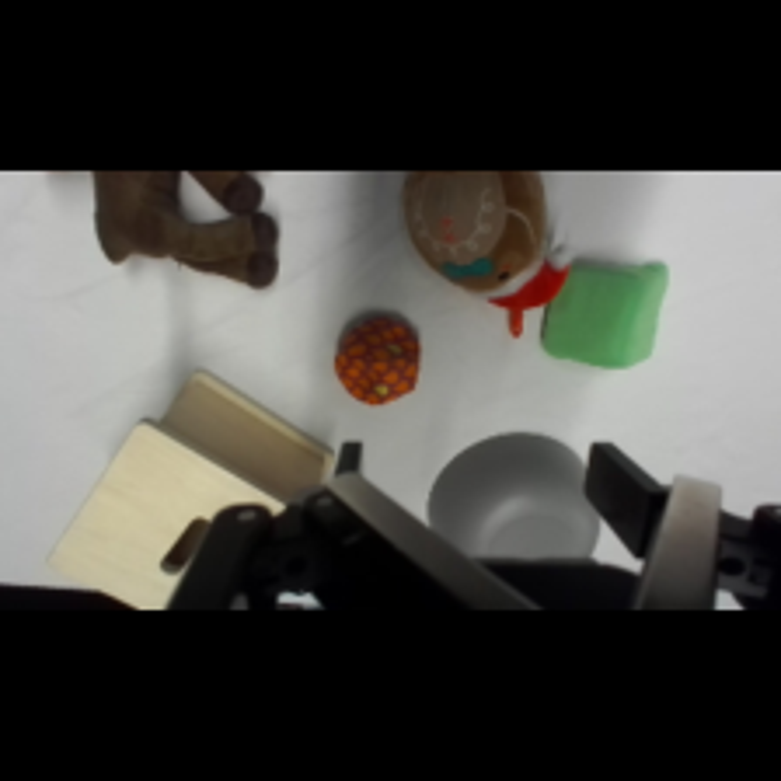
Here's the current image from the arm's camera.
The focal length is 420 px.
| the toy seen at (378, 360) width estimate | 6.8 cm |
